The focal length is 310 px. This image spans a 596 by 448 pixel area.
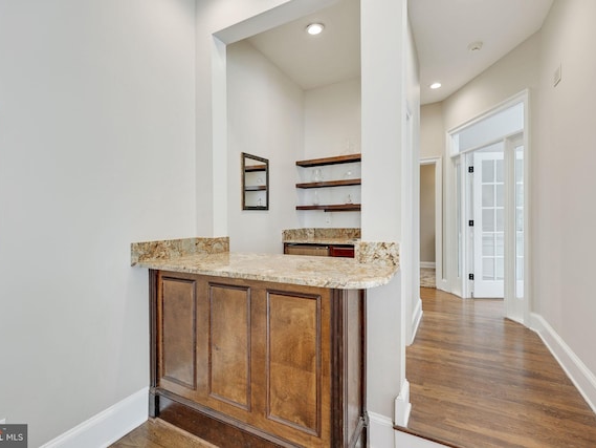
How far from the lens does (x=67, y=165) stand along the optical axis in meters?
1.54

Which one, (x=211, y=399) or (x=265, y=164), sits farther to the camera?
(x=265, y=164)

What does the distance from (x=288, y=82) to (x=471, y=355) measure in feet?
11.3

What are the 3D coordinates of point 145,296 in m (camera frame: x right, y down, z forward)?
(-0.96, 0.45, 1.93)

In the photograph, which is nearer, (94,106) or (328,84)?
(94,106)

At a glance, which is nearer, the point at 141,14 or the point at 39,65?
the point at 39,65

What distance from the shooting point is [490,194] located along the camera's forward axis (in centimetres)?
423

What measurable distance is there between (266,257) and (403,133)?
1106 millimetres

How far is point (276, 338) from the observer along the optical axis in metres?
1.49

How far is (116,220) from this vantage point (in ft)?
5.81

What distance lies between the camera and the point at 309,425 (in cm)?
142

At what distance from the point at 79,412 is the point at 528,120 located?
4.16 m

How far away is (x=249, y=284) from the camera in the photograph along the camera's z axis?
5.08ft

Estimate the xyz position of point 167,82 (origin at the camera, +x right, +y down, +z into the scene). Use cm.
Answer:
(-89, -96, 209)

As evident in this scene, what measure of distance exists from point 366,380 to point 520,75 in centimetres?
335

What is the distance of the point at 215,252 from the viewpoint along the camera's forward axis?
232 centimetres

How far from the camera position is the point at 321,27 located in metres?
2.82

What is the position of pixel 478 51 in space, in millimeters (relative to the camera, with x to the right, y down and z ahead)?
(1888, -1804, 3317)

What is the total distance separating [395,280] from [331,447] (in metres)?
0.82

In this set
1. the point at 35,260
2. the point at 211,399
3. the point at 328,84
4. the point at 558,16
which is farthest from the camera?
the point at 328,84

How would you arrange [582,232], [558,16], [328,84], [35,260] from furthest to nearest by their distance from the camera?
1. [328,84]
2. [558,16]
3. [582,232]
4. [35,260]

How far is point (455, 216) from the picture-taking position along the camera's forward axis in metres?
4.50

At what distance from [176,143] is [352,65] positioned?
238 centimetres
